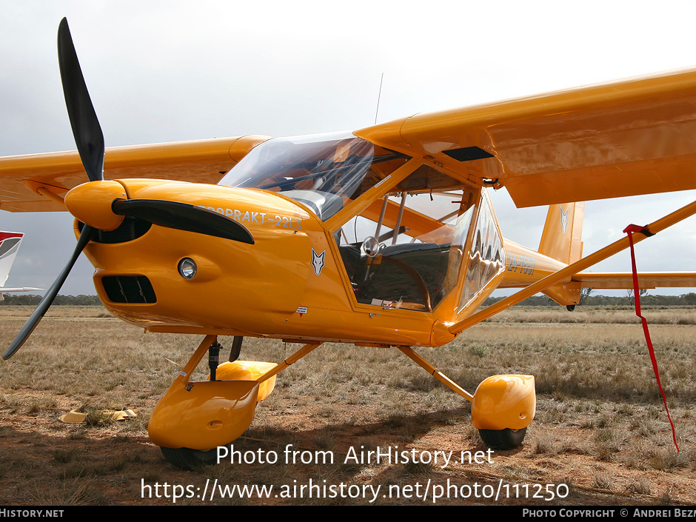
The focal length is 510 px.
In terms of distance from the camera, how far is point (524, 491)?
3.71 meters

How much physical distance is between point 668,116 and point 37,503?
5117 millimetres

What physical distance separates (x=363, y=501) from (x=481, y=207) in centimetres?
334

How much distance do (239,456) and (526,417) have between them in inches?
108

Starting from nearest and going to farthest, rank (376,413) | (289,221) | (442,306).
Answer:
(289,221), (442,306), (376,413)

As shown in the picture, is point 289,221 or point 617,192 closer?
point 289,221

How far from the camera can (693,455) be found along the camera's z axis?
4.48 m

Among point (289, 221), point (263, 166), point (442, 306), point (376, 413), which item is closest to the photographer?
point (289, 221)

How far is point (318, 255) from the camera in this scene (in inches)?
148

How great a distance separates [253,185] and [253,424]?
2.90 metres

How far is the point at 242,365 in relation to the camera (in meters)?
6.28

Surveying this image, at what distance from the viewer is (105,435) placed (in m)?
5.23

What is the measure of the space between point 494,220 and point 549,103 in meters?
2.35

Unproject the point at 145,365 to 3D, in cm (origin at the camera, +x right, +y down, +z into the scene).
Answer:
(-388, 200, 990)

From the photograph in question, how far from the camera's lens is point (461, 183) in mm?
5298

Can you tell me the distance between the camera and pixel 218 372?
6.32m

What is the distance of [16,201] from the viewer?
26.5 ft

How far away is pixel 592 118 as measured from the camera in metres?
4.00

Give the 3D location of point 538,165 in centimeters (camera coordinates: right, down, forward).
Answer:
(188, -94, 504)

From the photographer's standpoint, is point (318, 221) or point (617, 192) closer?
point (318, 221)

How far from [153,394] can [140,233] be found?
4.96 meters

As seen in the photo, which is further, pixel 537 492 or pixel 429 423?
pixel 429 423

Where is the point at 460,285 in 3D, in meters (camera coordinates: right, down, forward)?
(1.17, 0.25, 5.33)
